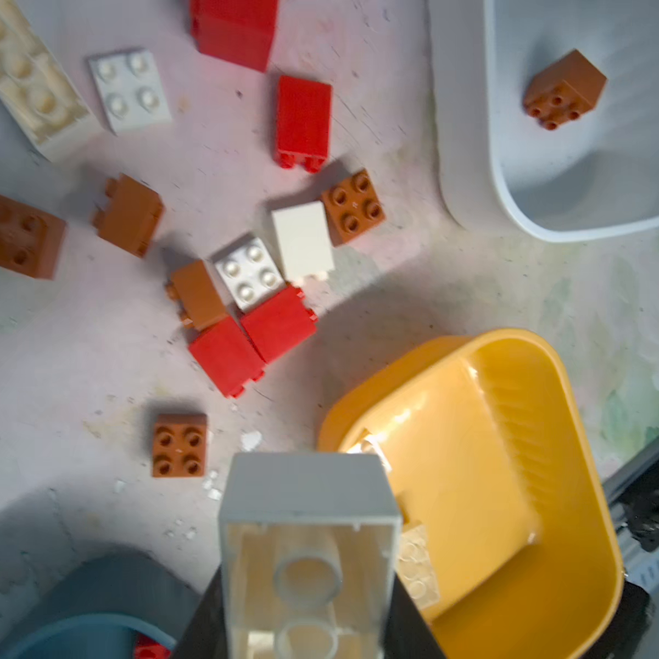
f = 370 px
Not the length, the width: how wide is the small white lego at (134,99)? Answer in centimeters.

Around 3.3 centimeters, I'd say.

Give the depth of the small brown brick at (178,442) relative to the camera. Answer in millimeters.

Somewhere near 222 millimeters.

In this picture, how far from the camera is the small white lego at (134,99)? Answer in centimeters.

Depth: 20.0 centimeters.

